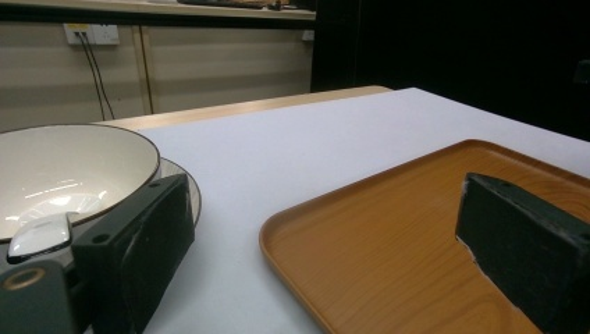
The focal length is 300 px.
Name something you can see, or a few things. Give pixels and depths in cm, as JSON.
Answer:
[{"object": "tray", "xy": [390, 244], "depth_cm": 23.9}, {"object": "bowl", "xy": [63, 173], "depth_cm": 20.0}]

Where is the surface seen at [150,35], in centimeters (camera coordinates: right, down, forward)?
(-60.7, -55.4, 126.1)

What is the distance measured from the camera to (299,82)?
6.317ft

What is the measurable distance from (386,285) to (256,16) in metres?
1.226

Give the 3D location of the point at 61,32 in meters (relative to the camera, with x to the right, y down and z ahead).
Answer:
(-0.820, -0.473, 1.053)

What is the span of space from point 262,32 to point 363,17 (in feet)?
1.719

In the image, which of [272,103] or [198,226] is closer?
[198,226]

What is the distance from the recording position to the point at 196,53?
141.8 cm

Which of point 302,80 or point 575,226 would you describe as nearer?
point 575,226

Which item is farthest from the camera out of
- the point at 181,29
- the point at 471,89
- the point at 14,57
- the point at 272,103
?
the point at 181,29

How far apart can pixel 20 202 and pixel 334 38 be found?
57.53 inches

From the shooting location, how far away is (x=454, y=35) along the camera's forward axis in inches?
48.09

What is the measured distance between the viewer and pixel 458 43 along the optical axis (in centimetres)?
121.4

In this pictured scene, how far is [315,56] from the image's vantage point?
4.782ft

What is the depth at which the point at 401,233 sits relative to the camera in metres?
0.251

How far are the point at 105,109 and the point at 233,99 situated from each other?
624 millimetres

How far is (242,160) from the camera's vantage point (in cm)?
33.8

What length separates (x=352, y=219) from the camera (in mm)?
262
